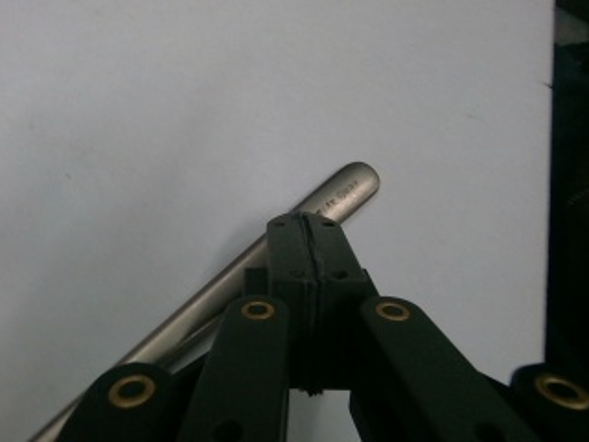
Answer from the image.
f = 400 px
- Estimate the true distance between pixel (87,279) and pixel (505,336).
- About 11.9 cm.
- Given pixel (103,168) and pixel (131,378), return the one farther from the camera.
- I think pixel (103,168).
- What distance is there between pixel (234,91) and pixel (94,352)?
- Roughly 9.1 cm.
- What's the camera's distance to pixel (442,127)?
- Roughly 14.9 cm from the viewpoint.
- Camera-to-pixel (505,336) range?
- I'd say 12.1 cm.
